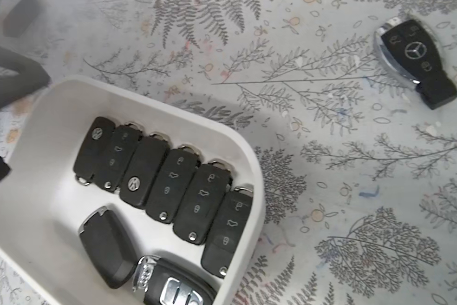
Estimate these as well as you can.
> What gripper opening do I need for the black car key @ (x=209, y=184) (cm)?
Close to 3.1 cm.
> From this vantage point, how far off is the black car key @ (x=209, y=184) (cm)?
Maybe 26.0 cm.
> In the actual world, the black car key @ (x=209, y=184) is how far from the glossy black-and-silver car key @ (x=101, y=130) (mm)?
I get 138 mm.
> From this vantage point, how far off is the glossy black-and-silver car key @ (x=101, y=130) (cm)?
Depth: 32.3 cm.
